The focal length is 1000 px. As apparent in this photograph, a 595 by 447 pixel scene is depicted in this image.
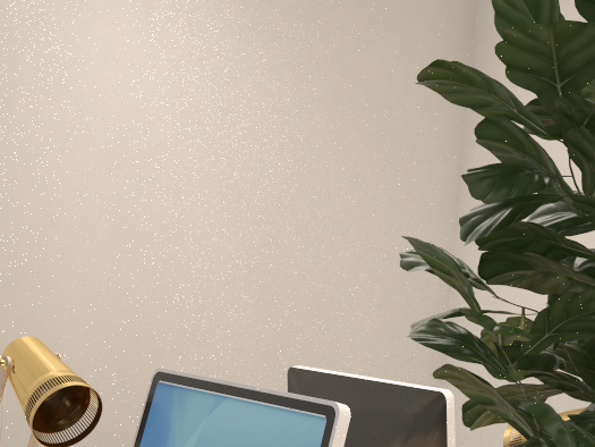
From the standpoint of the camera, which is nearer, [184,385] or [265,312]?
[184,385]

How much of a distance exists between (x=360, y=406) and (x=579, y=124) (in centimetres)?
141

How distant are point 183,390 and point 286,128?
5.89ft

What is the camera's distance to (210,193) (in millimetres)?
3171

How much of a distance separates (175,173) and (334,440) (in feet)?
5.97

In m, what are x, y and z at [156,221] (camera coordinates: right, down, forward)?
(-0.42, -0.01, 3.05)

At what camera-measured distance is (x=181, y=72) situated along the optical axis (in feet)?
10.2

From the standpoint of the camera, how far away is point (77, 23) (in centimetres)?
289

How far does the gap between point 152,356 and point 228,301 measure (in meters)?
0.31

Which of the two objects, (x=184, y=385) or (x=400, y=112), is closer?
(x=184, y=385)

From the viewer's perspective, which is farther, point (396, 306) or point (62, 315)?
point (396, 306)

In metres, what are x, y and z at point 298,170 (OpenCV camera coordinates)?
(0.01, -0.18, 3.40)

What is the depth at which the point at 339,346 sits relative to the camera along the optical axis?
3.51 metres

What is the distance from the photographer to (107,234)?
2.95 meters

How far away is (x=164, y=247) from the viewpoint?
3.07 metres

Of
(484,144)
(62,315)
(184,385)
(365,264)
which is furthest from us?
(365,264)

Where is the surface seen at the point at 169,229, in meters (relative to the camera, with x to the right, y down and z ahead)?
(-0.38, 0.02, 3.08)

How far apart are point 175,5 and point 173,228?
2.23 ft

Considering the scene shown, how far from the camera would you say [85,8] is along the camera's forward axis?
2900 mm

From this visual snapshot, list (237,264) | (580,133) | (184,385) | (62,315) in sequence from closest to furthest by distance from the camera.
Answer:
(580,133) < (184,385) < (62,315) < (237,264)

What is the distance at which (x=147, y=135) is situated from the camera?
9.94 feet

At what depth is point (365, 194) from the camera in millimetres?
3592

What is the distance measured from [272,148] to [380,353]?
2.87 feet
